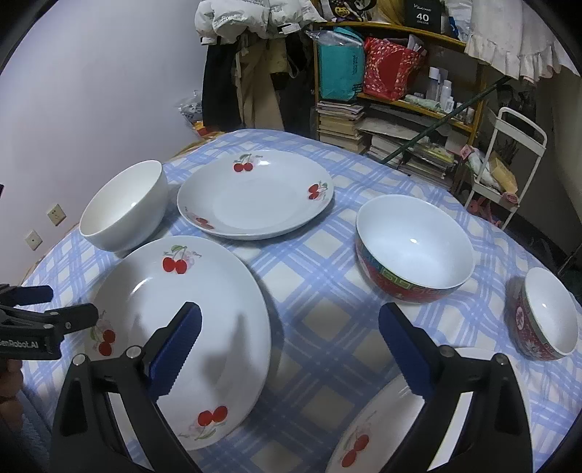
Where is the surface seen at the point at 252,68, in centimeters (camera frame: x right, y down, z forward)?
(-16.4, -75.7, 76.1)

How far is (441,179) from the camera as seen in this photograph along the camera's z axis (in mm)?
770

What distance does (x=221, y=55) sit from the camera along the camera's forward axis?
677 mm

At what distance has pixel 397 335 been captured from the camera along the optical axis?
0.08 meters

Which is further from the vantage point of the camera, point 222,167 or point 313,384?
point 222,167

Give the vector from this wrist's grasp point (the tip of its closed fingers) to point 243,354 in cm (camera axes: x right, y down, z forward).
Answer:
(-3.6, 4.8, 2.1)

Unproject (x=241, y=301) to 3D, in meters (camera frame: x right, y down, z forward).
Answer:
(-0.040, 0.049, 0.177)

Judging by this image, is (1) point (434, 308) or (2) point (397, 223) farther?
(2) point (397, 223)

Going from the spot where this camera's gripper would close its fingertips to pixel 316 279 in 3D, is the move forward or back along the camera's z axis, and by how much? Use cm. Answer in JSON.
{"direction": "forward", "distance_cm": 6.1}

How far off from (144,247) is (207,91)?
951mm

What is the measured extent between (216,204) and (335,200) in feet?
0.49

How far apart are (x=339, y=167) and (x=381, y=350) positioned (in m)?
0.26

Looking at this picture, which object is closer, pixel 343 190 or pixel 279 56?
pixel 343 190

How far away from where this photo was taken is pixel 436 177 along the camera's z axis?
78.1 cm

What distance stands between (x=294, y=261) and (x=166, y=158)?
1.16m

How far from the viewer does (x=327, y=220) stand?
240 mm

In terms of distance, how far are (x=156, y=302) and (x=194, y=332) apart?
4.81 inches

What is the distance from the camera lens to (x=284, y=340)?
6.32 inches

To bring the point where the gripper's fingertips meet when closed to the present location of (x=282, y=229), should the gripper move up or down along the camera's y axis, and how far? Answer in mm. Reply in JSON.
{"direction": "up", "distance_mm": 48}

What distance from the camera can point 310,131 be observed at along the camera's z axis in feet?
3.36

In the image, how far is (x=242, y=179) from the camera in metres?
0.31

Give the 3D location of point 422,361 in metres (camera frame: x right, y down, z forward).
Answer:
(0.046, 0.042, 0.061)

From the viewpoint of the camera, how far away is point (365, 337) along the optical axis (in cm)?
15.6

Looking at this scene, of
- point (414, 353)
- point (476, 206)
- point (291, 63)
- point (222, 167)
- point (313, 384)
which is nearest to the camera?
point (414, 353)

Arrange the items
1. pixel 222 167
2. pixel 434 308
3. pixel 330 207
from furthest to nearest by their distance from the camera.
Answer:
1. pixel 222 167
2. pixel 330 207
3. pixel 434 308

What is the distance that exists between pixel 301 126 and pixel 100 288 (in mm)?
1066

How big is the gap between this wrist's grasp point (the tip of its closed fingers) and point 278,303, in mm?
52
